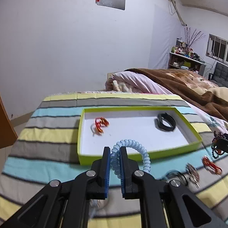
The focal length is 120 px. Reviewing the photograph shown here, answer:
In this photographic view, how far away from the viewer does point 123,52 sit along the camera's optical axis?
1429 millimetres

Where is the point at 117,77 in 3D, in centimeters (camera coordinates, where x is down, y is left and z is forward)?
(-23.7, -2.5, 73.6)

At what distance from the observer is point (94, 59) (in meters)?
1.253

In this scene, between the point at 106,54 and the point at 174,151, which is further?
the point at 106,54

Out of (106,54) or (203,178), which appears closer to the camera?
(203,178)

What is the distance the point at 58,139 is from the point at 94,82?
1.249m

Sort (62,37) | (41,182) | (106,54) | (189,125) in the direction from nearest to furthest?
(41,182), (189,125), (62,37), (106,54)

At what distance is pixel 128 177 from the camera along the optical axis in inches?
2.82

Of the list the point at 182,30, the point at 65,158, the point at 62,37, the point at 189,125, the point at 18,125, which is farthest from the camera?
the point at 182,30

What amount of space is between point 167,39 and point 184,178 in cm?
241.4

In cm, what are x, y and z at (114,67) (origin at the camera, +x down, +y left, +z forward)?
(-61.1, -1.1, 146.7)

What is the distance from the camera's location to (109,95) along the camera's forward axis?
0.437 m

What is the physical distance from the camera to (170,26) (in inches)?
64.95

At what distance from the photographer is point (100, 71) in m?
1.382

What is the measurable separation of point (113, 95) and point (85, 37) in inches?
39.28

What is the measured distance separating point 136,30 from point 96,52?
27.87 inches

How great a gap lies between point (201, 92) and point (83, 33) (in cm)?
120.7

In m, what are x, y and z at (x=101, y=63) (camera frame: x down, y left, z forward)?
(-0.606, 0.152, 1.323)

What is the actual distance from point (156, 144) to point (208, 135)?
194mm

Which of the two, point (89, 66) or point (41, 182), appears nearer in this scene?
point (41, 182)

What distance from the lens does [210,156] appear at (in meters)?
0.217

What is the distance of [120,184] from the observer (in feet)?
0.575

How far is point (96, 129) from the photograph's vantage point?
0.284 m
